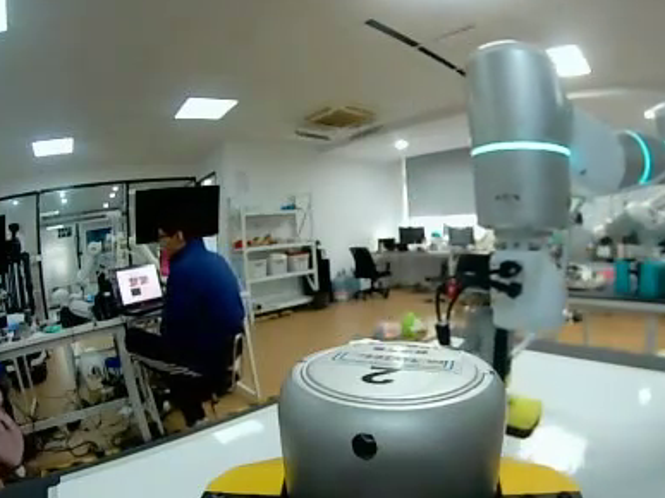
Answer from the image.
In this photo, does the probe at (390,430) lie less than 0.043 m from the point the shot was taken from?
No.
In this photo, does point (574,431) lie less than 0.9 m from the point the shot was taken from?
Yes.
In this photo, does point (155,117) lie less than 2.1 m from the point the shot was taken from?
No.
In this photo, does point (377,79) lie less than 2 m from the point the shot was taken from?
No.
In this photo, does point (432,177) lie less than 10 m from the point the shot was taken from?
Yes.
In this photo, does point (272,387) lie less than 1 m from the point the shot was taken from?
No.
